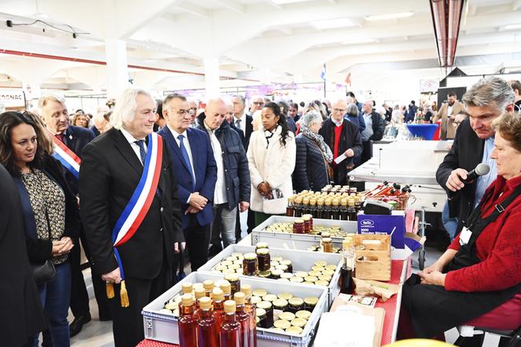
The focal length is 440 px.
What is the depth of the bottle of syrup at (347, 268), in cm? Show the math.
Opposite edges: (348, 236), (347, 293)
Real span ~ 25.7 cm
Span in pixels = sqrt((348 - 347)**2 + (293 - 236)**2) = 57 px
Depth = focal length * real span / span in pixels = 440 * 25.7 / 57 = 198.4 cm
